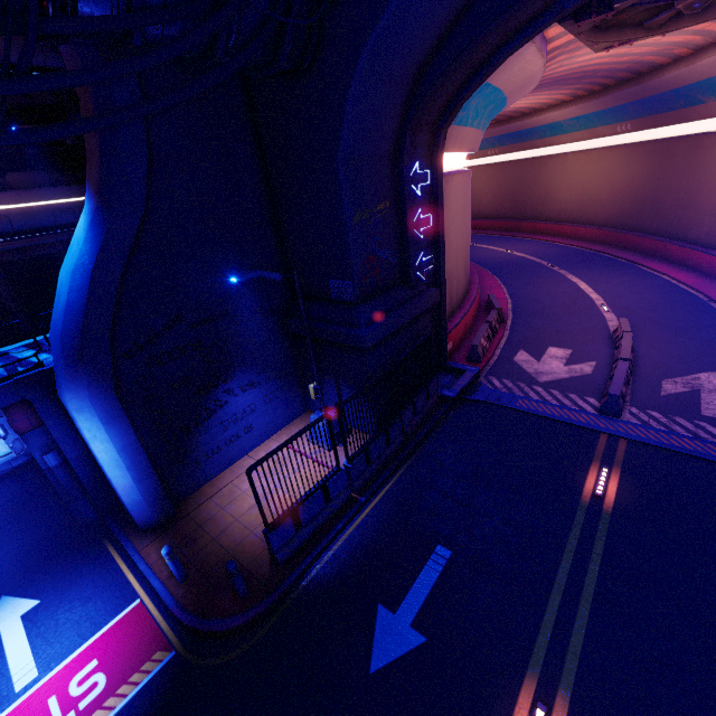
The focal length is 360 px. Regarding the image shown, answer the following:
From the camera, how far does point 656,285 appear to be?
2153 centimetres

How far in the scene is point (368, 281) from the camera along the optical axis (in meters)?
10.8

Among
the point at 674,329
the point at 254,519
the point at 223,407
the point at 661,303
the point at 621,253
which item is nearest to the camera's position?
the point at 254,519

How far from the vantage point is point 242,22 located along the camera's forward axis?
672 centimetres

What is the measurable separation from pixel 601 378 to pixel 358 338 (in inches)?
396

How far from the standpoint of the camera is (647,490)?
9.09 m

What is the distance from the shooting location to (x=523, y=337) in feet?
58.3

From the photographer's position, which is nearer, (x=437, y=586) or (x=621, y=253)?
(x=437, y=586)

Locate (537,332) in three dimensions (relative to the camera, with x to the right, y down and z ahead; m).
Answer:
(9.03, -1.27, 18.00)

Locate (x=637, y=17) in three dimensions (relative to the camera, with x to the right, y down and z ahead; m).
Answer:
(8.90, -10.86, 11.41)

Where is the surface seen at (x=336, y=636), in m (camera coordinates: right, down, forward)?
(-0.43, 5.51, 7.10)

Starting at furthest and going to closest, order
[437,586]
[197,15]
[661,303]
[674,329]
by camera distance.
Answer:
[661,303] > [674,329] > [437,586] > [197,15]

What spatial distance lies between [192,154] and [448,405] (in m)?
11.0

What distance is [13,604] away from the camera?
28.3ft

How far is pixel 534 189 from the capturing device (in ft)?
128

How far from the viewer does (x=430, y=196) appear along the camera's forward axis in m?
12.5

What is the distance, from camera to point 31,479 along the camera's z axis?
9797mm

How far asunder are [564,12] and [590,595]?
13342mm

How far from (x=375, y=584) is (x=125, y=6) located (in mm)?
11326

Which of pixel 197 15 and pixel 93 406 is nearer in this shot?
pixel 197 15

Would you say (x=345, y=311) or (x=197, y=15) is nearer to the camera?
(x=197, y=15)

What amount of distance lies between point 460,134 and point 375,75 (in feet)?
23.5

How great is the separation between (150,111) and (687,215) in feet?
103
